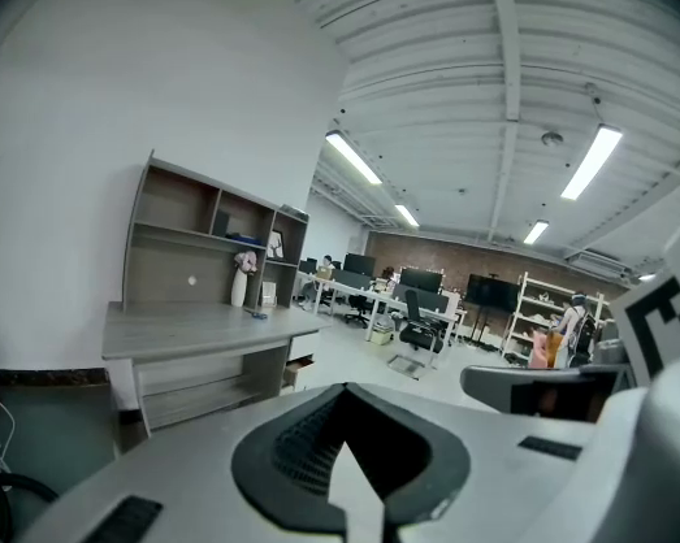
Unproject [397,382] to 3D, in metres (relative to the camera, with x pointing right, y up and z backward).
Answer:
(0.618, -1.184, -1.863)

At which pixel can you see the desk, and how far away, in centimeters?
[199, 333], 57.3 centimeters

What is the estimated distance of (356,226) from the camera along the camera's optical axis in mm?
5439

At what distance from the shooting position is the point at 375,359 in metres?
2.357

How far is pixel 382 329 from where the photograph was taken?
2.977m

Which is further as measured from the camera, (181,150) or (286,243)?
(286,243)

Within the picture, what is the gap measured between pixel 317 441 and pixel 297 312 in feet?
3.767

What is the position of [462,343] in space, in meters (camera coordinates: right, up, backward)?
(2.840, -1.630, -3.935)

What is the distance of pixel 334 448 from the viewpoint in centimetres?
8.3

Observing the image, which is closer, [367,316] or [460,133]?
[460,133]

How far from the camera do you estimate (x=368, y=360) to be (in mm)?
2287

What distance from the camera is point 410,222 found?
460.8cm

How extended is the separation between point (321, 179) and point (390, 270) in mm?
2671

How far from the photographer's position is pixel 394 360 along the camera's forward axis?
2440 millimetres

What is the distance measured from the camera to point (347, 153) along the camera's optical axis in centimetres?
227.9

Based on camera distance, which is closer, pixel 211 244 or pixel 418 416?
pixel 418 416

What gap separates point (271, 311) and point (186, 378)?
581 millimetres

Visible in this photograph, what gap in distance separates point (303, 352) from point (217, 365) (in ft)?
1.649
